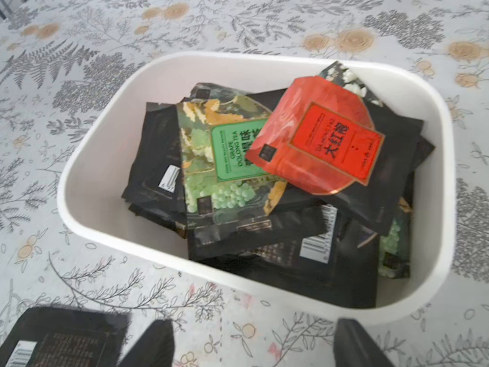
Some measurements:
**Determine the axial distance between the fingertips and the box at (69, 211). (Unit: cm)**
About 10 cm along the axis.

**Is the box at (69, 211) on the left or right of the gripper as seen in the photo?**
Left.

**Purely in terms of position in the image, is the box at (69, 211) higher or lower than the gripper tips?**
The box at (69, 211) is higher in the image.

